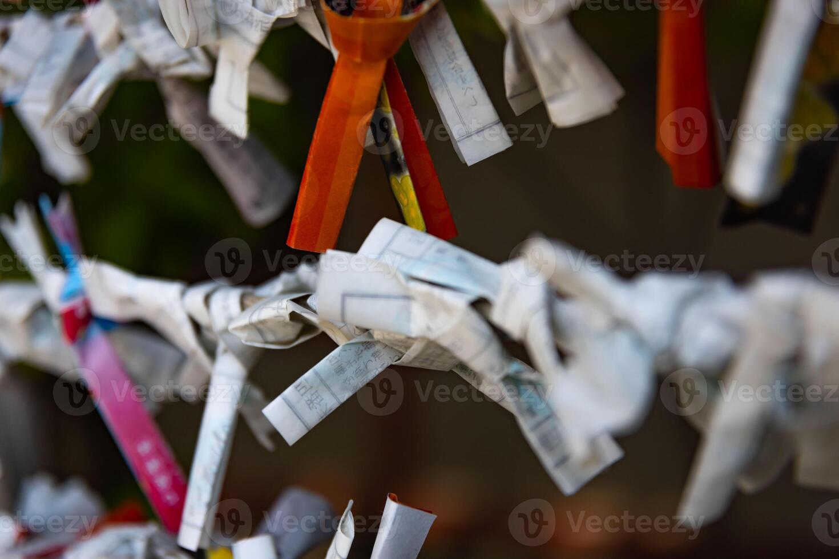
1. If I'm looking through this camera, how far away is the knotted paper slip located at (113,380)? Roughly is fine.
0.37 m
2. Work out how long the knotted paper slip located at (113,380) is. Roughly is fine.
0.11 m
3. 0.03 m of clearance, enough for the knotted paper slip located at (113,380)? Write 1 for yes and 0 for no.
1
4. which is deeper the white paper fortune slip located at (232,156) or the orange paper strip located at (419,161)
the white paper fortune slip
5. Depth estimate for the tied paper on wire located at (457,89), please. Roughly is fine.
0.30 m
